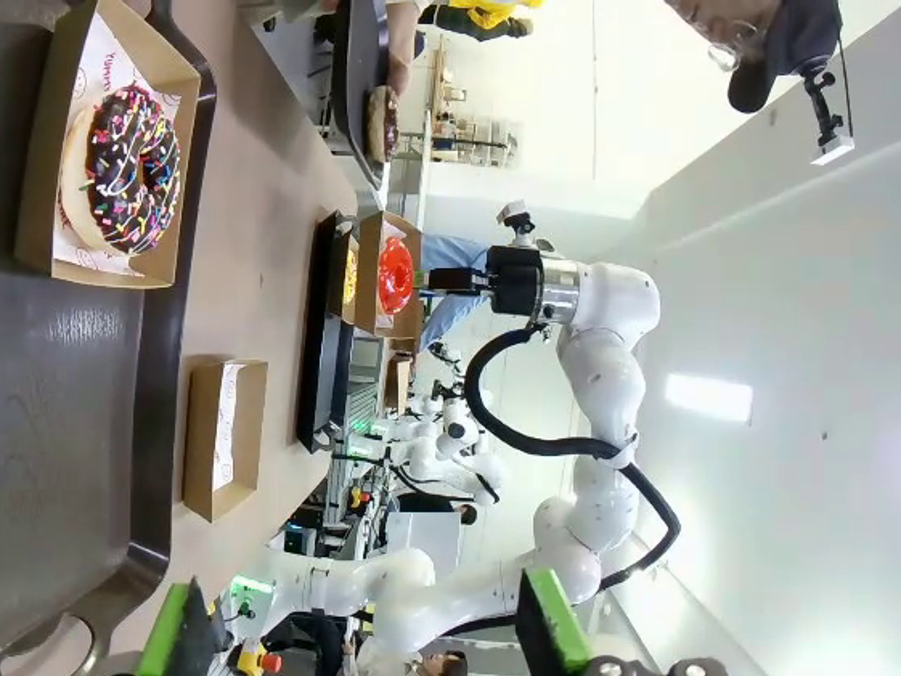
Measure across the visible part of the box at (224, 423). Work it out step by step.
True span ~ 15.8 cm
Endpoints: (216, 518), (230, 360)
Span in the image = sqrt((230 - 216)**2 + (518 - 360)**2) = 159 px
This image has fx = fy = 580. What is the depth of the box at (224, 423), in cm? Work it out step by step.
Distance = focal length * true span / span in the image = 580 * 15.8 / 159 = 57.6 cm
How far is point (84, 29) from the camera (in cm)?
20.9
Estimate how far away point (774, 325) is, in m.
2.259
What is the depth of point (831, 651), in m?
1.551
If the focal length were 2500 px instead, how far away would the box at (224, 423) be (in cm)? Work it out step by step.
Distance = focal length * true span / span in the image = 2500 * 15.8 / 159 = 248.4 cm
